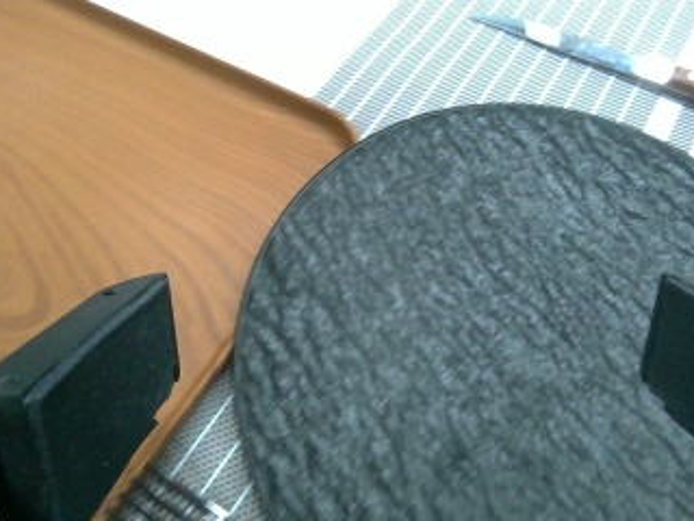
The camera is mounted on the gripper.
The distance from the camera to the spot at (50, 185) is 227 mm.
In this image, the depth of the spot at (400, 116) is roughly 236 mm.
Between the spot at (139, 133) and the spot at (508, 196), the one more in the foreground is the spot at (508, 196).
